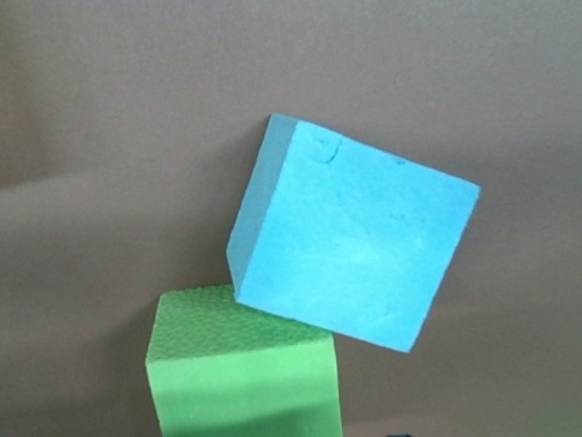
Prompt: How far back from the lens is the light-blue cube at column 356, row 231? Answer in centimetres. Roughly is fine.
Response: Approximately 17cm.

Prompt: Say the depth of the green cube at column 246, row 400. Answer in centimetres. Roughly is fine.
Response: Estimated at 17cm.

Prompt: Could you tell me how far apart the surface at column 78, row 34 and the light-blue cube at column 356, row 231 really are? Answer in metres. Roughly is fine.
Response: My estimate is 0.12m.

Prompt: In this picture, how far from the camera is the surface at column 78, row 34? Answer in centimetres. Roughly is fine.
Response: Looks like 20cm.

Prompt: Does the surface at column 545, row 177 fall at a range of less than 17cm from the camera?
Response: no

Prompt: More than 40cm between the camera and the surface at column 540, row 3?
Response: no

